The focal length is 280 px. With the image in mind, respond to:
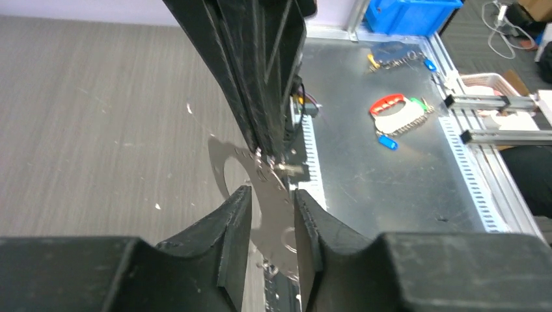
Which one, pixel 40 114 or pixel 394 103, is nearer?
pixel 40 114

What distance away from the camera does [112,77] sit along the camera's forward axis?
0.654 metres

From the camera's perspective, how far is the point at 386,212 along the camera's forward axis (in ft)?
1.867

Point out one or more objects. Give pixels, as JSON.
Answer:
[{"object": "keyring", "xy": [406, 117]}]

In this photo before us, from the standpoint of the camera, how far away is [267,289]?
18.65 inches

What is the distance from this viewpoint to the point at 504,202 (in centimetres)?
61.8

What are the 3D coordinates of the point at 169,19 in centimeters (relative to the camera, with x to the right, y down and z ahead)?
(-28.9, -37.6, 75.9)

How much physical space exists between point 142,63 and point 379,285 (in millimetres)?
774

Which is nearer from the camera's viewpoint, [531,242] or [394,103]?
[531,242]

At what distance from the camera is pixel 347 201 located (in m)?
0.571

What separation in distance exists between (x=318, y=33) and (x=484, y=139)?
0.519 metres

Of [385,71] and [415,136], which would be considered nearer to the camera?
[415,136]

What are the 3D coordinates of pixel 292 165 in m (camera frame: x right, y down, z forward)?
(0.035, 0.016, 0.596)

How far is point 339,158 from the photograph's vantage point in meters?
0.619

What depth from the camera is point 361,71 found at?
76.9 centimetres

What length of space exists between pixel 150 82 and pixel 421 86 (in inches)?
27.73

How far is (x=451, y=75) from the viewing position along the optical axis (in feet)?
2.605

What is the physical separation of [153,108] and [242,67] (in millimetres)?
569
